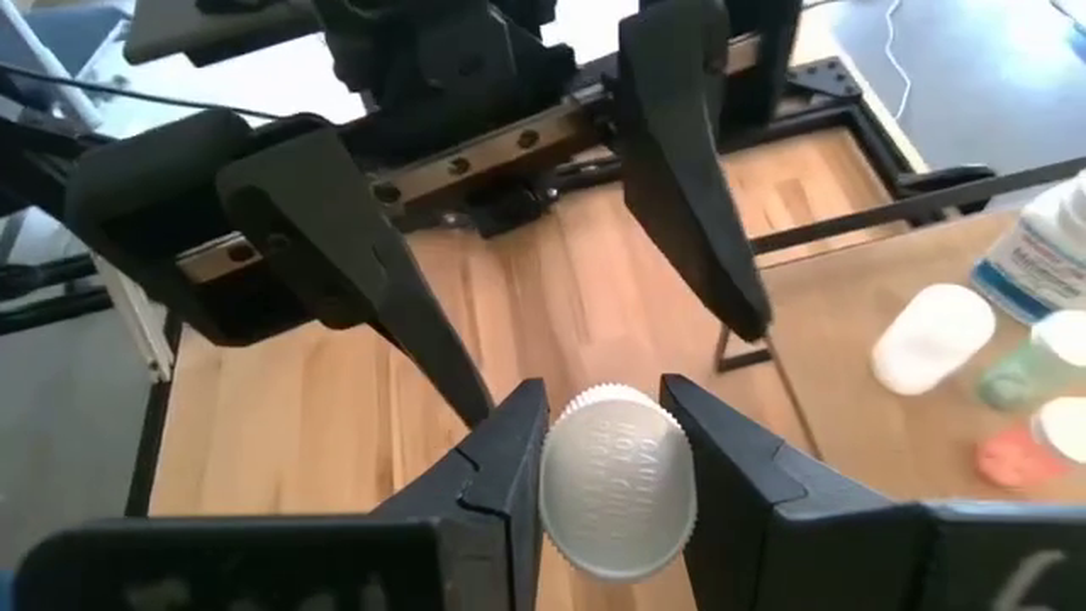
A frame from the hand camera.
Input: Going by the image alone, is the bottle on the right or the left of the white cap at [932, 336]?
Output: left
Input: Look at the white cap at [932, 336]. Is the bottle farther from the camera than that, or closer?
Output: closer
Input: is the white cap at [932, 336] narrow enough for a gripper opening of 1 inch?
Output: No
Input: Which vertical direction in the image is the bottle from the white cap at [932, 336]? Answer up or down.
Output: down
